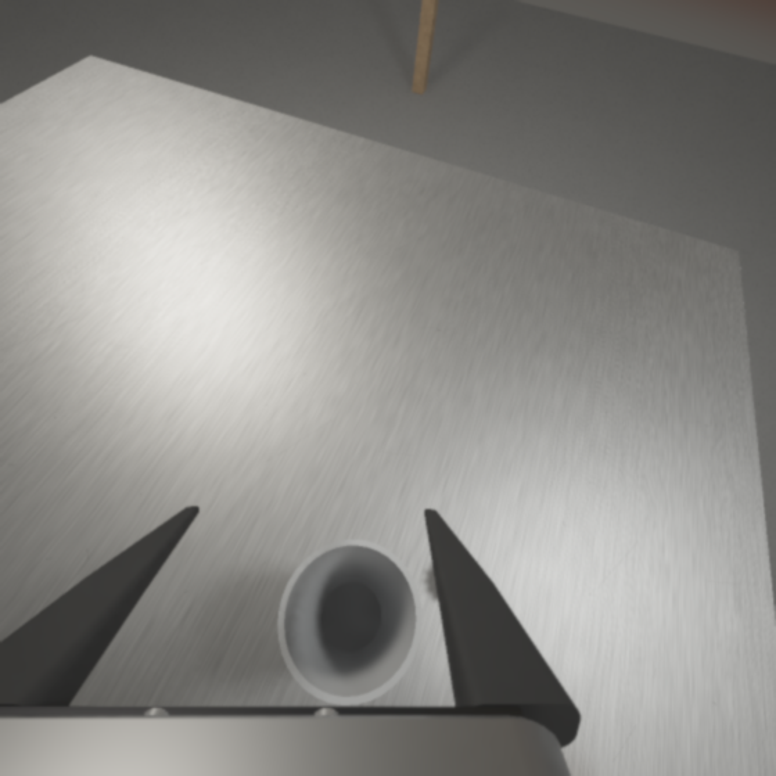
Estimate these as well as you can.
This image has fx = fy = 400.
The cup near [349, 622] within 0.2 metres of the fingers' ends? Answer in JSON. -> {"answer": true}
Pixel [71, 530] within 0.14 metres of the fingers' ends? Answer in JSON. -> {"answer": false}
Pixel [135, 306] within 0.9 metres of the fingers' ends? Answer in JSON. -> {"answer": true}
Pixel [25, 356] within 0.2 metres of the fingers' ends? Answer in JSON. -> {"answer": false}
